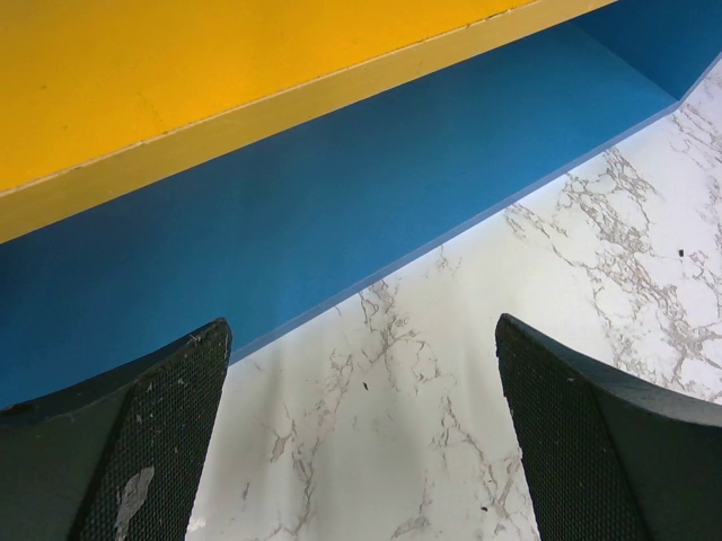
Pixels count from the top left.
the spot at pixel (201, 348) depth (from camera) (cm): 12.5
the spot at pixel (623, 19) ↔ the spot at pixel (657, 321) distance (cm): 24.3
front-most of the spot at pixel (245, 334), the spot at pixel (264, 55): spot at pixel (264, 55)
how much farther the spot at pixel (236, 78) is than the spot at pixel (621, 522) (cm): 2.7
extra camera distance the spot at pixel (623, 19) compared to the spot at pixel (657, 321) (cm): 9.1
